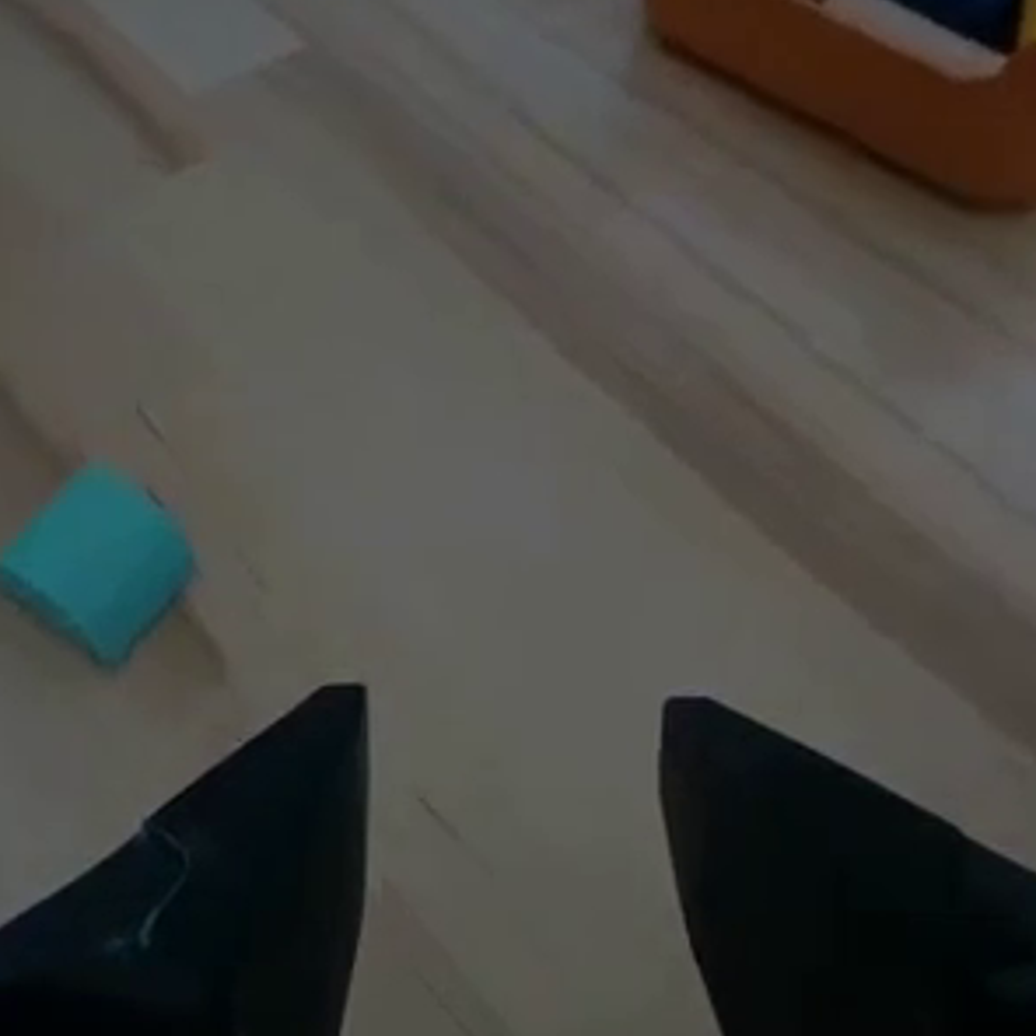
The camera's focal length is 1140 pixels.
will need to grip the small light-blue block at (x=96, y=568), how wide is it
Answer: 3.2 centimetres
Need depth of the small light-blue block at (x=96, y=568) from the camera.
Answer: 22.9 centimetres
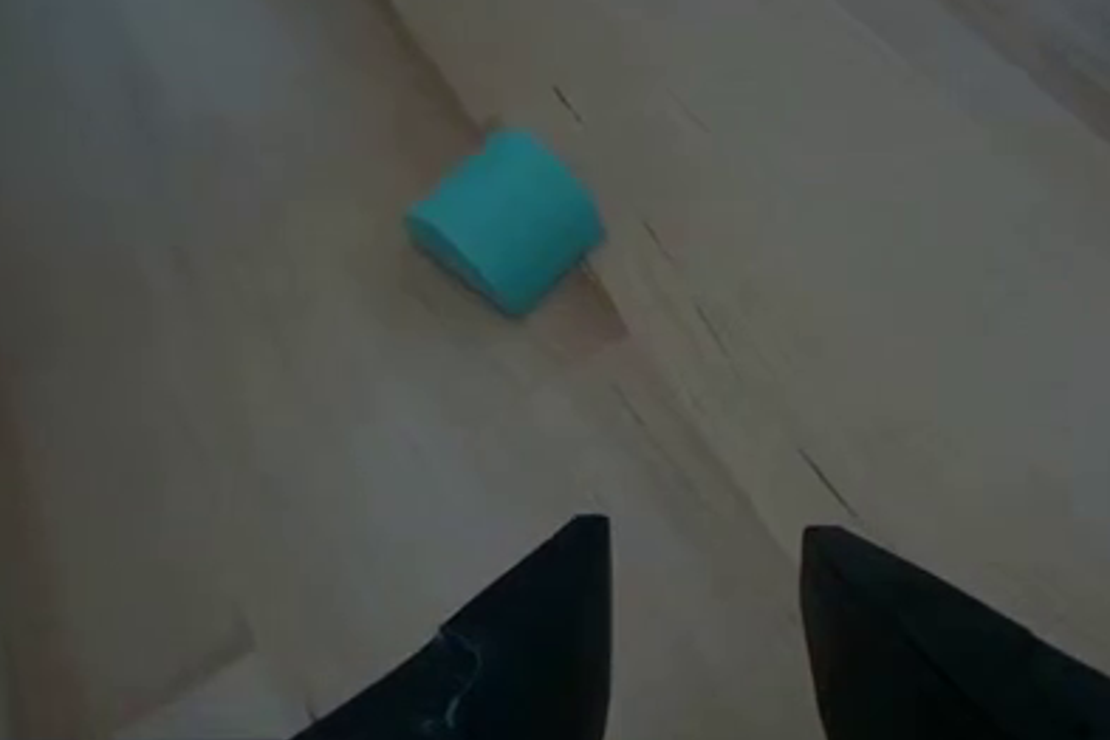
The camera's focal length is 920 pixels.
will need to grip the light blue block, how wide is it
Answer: 3.2 centimetres
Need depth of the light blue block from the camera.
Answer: 19.1 centimetres
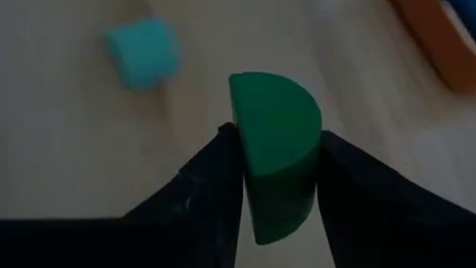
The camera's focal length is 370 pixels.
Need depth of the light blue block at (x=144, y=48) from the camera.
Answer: 19.2 centimetres
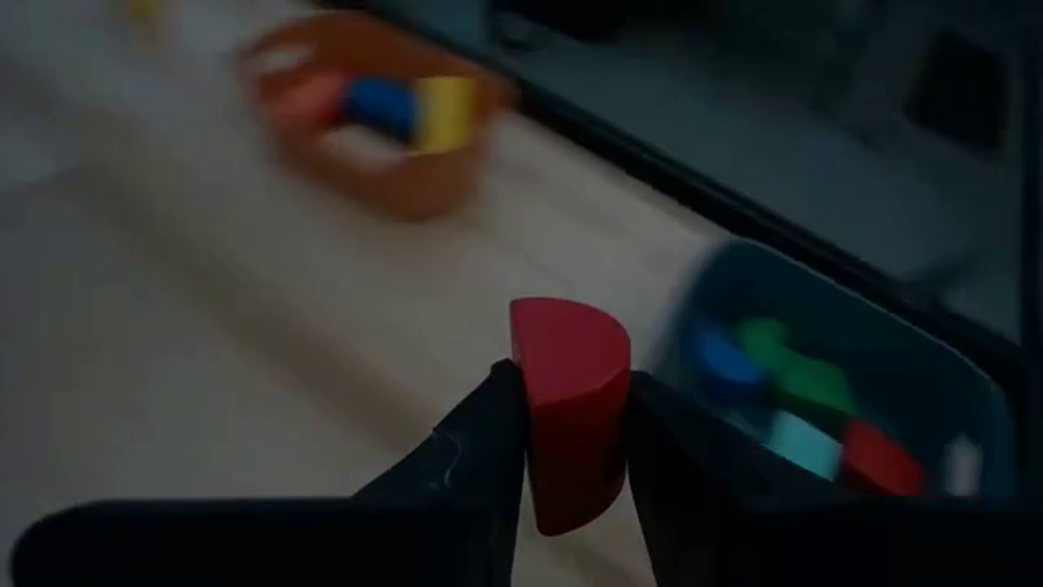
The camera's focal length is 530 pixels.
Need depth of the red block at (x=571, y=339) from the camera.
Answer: 9.5 centimetres
